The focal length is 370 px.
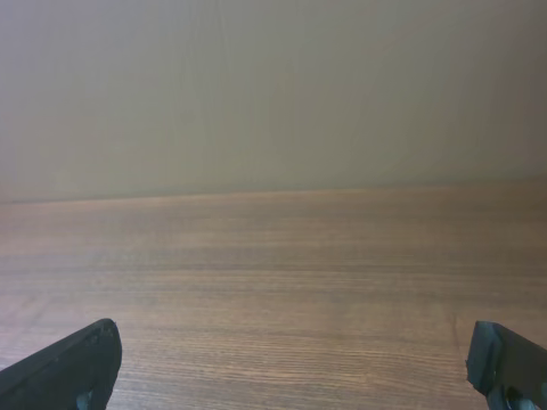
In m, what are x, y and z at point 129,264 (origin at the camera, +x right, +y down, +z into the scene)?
(-0.189, 0.079, 0.502)

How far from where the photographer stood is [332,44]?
1.765ft

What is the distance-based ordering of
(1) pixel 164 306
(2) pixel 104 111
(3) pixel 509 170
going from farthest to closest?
1. (2) pixel 104 111
2. (3) pixel 509 170
3. (1) pixel 164 306

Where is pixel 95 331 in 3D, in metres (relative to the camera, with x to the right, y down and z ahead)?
(-0.040, 0.029, 0.086)

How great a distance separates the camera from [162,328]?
15.00 inches

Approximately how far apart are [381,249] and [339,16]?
0.34 m

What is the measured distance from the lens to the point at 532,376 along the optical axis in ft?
0.23

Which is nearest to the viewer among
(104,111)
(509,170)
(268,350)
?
(268,350)

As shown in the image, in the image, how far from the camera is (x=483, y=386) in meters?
0.09

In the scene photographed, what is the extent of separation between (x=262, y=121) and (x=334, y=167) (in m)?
0.14

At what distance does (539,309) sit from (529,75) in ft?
1.15

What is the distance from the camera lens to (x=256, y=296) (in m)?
0.40

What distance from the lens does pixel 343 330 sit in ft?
1.11

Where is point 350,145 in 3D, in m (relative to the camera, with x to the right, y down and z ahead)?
(0.127, -0.098, 0.598)

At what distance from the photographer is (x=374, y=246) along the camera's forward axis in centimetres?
45.1

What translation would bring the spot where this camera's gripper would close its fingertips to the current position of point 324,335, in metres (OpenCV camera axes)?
(0.040, 0.085, 0.242)

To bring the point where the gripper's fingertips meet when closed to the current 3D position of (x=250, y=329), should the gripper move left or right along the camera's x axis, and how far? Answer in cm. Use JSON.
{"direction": "left", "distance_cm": 2.9}

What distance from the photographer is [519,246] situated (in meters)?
0.40

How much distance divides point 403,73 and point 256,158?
0.27 metres

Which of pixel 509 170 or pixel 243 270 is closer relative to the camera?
pixel 243 270

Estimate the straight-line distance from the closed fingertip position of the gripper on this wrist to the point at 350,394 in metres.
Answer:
0.22

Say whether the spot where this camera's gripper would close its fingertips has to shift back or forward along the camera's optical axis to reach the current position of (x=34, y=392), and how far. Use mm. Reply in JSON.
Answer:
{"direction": "back", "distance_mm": 27}

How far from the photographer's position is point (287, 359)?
320 mm

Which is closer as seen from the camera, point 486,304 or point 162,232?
point 486,304

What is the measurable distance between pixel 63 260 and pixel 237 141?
316 millimetres

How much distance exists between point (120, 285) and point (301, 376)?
0.27 m

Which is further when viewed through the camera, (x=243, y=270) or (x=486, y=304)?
(x=243, y=270)
